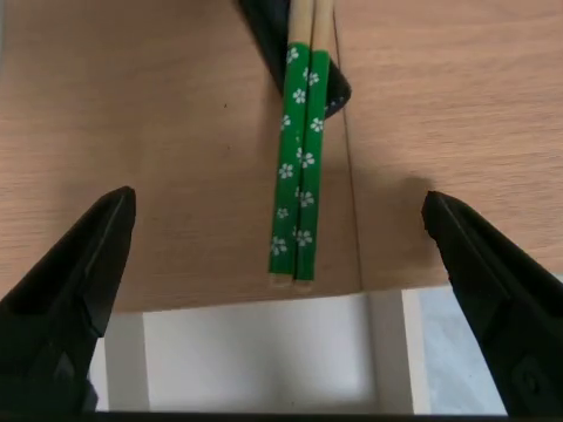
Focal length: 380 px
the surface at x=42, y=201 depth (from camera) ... 141 millimetres.
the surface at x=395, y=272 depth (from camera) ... 150 millimetres.
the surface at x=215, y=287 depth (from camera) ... 146 millimetres.
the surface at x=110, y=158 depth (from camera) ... 145 millimetres.
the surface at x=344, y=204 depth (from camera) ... 152 millimetres.
